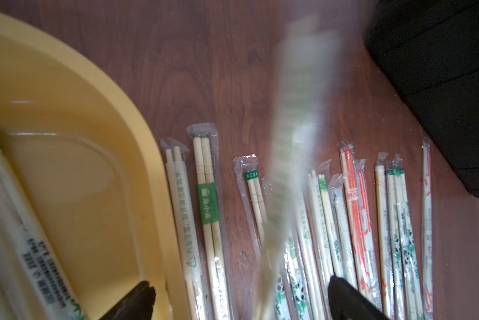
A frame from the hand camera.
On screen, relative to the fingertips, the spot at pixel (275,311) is lower.
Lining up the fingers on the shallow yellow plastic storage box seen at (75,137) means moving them 9.5 cm left and 5.7 cm up.
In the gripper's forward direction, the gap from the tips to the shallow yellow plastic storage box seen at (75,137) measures 4.2 cm.
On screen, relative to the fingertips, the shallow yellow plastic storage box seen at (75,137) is higher.
